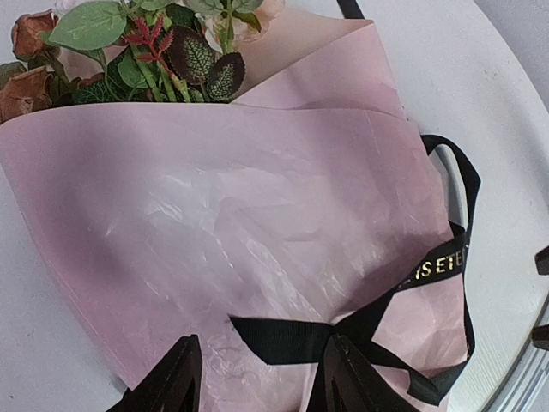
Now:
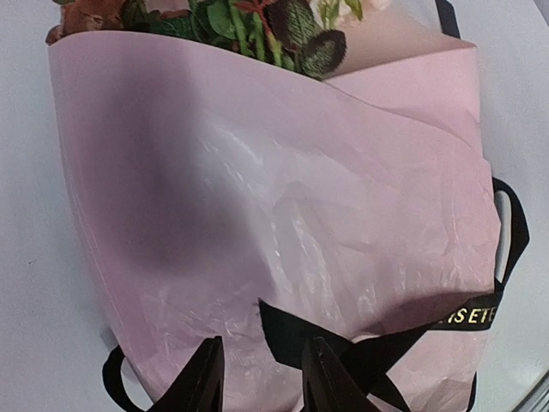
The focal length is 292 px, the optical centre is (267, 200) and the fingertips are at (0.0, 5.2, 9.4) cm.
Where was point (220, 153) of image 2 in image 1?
[152, 192]
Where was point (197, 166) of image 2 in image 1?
[138, 208]
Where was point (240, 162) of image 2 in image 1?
[173, 195]
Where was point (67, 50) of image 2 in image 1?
[5, 136]
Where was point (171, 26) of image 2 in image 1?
[90, 92]
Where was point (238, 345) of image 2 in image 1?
[226, 359]
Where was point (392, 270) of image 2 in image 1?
[344, 249]
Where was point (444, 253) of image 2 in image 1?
[390, 218]
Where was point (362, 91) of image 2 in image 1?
[267, 99]
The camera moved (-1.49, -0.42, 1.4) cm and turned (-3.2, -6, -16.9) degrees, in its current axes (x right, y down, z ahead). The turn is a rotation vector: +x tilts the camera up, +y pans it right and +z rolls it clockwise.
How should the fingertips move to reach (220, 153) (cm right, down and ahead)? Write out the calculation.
Match in image 1: (152, 192)
Lens distortion: too large to triangulate
Depth by eye ≈ 11.8 cm
Right of the camera = (x − centre x) × depth ÷ focal length = (220 − 267) × 11.8 ÷ 292 = -1.9 cm
Down from the camera = (y − centre y) × depth ÷ focal length = (153 − 200) × 11.8 ÷ 292 = -1.9 cm
Offset = (right, down, depth) − fingertips = (-1.9, -1.9, 11.8) − (0.0, 5.2, 9.4) = (-1.9, -7.1, 2.4) cm
If I closed now, would that point be between the fingertips? no
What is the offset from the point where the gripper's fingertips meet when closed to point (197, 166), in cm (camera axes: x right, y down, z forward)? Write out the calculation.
Match in image 1: (138, 208)
Lens distortion: too large to triangulate
Depth by eye ≈ 11.6 cm
Right of the camera = (x − centre x) × depth ÷ focal length = (197 − 267) × 11.6 ÷ 292 = -2.8 cm
Down from the camera = (y − centre y) × depth ÷ focal length = (166 − 200) × 11.6 ÷ 292 = -1.4 cm
Offset = (right, down, depth) − fingertips = (-2.8, -1.4, 11.6) − (0.0, 5.2, 9.4) = (-2.8, -6.6, 2.2) cm
If I closed now, would that point be between the fingertips? no
